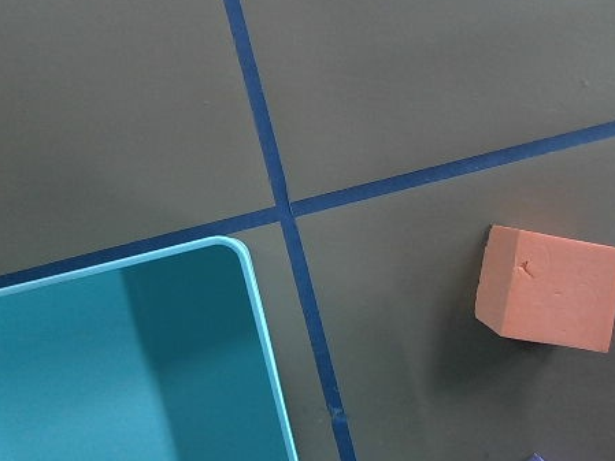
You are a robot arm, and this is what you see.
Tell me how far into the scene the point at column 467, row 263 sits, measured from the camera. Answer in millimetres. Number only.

411

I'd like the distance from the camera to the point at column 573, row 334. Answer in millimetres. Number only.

356

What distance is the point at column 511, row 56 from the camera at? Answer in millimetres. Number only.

401

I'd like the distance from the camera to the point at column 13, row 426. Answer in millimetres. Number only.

411

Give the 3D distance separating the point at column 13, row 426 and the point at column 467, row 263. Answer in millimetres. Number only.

306

